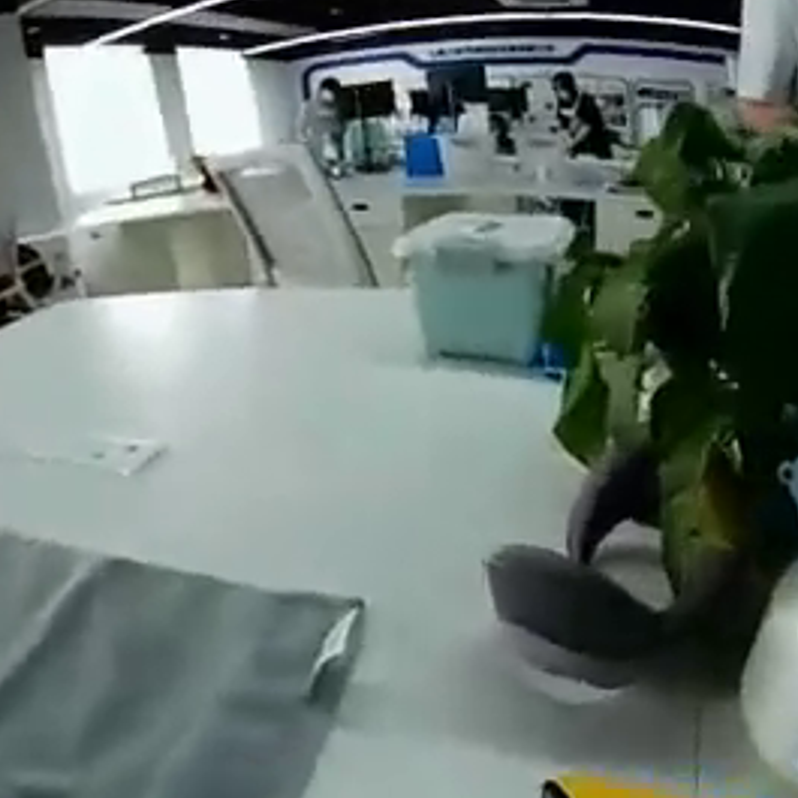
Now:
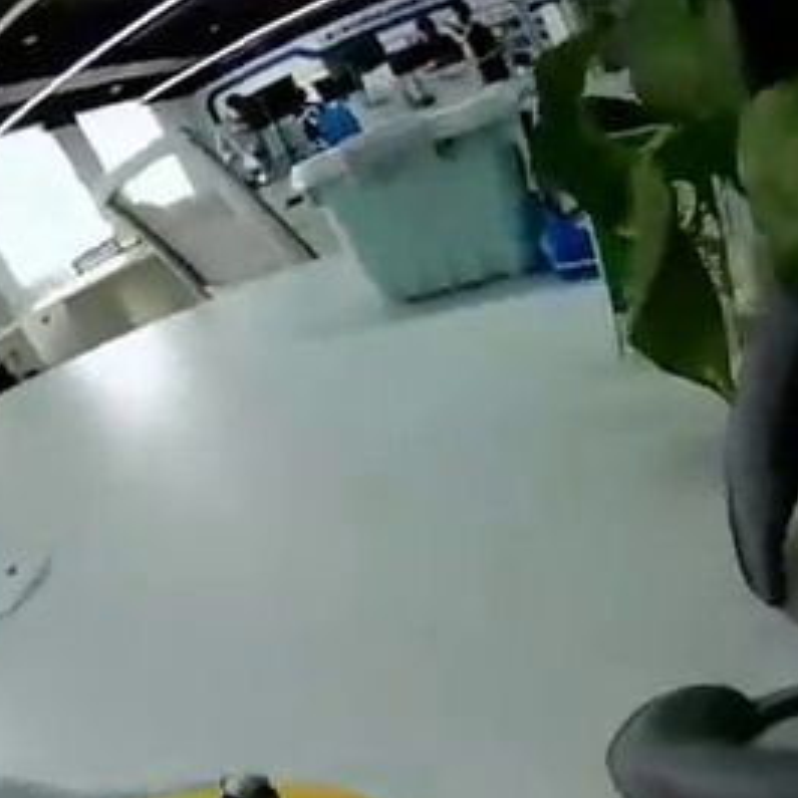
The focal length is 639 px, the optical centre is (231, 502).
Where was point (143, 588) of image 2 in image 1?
[240, 480]
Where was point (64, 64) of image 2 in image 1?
[186, 0]
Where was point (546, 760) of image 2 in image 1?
[454, 598]
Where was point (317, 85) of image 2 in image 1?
[412, 95]
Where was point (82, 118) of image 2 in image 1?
[181, 53]
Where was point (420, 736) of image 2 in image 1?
[398, 577]
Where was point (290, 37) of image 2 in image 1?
[403, 40]
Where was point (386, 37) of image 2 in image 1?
[493, 72]
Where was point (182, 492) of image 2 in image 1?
[265, 431]
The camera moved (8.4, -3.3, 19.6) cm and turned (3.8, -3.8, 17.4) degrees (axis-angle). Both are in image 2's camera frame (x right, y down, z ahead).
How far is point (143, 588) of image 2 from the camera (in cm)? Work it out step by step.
Same point in image 1: (240, 480)
Lens distortion: small
With the camera's turn undone = (240, 480) rotated by (-3.8, 3.8, -17.4) degrees = (281, 514)
Disparity in x = 281 − 143 = 138 px
Pixels from centre = 281 − 231 = 50 px
Depth = (focal length × move right − pixels from centre × move ahead) / disparity = (639 × 8.4 − 50 × 19.6) / 138 = (5367.6 − 980) / 138 = 4387.6 / 138 = 31.8 cm
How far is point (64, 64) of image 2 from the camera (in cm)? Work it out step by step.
Same point in image 1: (186, 0)
Lens distortion: too large to triangulate
Depth by eye ≈ 443.2 cm
